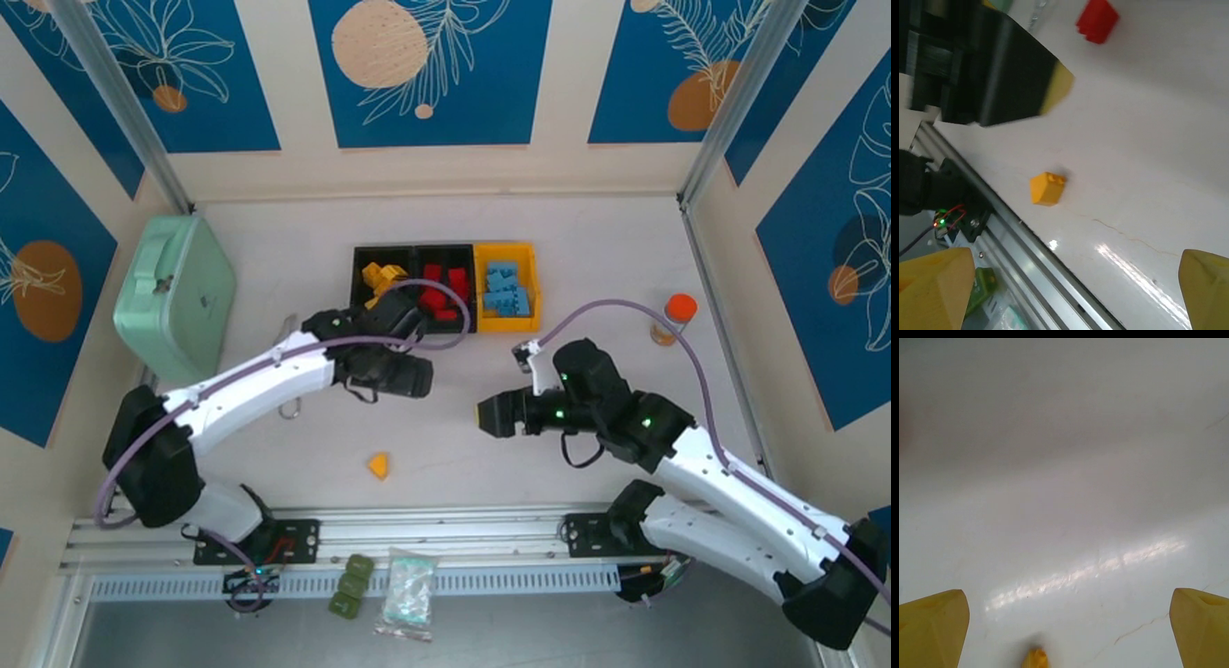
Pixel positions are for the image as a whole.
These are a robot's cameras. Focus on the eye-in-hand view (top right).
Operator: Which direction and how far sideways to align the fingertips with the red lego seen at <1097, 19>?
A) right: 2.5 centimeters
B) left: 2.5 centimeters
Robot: A
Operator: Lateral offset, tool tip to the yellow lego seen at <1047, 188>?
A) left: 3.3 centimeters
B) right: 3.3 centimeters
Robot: A
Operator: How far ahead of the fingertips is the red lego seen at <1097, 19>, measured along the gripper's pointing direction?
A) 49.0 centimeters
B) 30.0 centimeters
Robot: B
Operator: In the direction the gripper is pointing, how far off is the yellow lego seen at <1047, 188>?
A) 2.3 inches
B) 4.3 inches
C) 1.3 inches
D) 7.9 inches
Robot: D
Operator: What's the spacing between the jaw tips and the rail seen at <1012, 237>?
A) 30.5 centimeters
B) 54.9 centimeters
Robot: A
